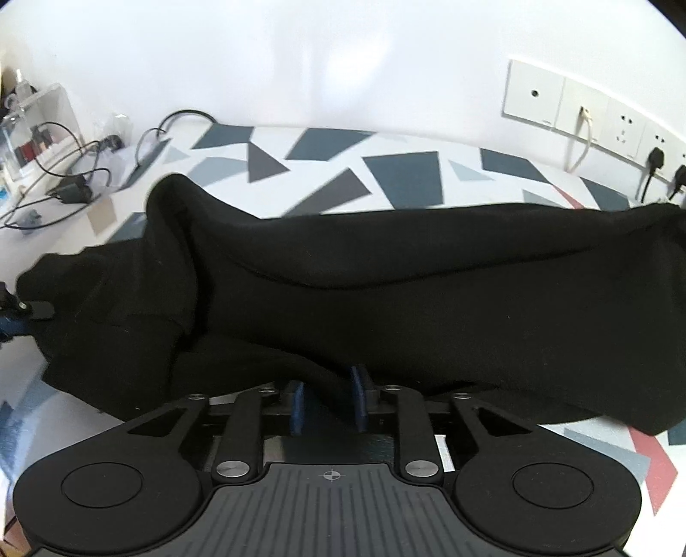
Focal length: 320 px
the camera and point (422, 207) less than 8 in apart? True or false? false
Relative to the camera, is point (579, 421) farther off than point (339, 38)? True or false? false
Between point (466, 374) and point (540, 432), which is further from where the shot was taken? point (466, 374)
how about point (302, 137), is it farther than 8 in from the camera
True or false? true
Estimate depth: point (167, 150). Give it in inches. 18.1
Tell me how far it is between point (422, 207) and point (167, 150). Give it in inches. 17.0
